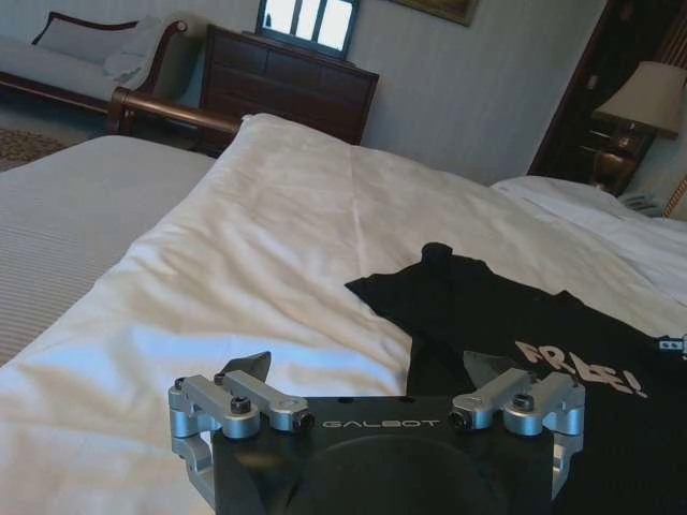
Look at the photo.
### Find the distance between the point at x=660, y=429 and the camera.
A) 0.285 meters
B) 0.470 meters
B

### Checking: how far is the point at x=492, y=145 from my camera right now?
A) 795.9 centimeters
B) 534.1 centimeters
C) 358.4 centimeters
C

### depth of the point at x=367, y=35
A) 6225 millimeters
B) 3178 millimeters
B

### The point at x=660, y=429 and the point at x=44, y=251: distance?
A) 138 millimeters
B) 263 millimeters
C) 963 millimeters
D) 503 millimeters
C

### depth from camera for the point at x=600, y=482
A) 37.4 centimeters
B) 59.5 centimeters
A

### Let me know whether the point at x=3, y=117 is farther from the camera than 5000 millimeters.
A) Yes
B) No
B

